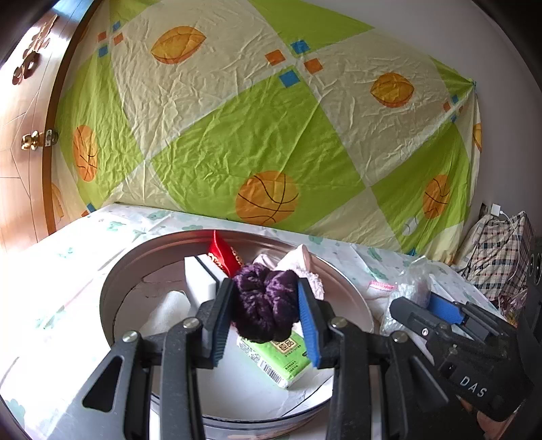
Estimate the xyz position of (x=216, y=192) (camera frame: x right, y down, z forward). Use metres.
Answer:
(-0.116, -0.093, 0.478)

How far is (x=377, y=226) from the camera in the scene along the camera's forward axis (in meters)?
0.552

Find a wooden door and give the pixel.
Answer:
(24, 141)

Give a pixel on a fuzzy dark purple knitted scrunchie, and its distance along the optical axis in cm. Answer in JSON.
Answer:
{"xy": [265, 304], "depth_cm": 10.9}

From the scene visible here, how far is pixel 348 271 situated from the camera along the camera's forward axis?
403 millimetres

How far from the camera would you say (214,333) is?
2.90 inches

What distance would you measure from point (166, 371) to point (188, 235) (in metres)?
0.242

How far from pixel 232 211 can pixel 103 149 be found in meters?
0.415

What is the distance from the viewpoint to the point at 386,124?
0.413 meters

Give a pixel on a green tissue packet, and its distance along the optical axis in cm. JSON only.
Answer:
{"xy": [280, 358], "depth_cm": 15.4}

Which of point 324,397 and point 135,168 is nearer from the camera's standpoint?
point 324,397

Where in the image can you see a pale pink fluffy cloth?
[304, 268]

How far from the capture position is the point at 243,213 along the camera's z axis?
20.03 inches

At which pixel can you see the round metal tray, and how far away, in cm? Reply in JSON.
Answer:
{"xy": [112, 280], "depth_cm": 16.2}

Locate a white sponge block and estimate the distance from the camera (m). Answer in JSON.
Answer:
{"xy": [198, 278], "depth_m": 0.200}

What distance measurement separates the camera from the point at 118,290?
176 millimetres

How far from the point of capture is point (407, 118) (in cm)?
40.3

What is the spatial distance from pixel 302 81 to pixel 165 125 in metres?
0.334

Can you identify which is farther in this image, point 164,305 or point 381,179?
point 381,179

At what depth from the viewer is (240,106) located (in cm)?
39.6

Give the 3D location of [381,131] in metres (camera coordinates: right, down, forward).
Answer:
(0.298, -0.254, 0.422)

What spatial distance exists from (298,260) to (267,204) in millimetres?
258

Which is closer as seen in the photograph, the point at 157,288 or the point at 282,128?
the point at 157,288
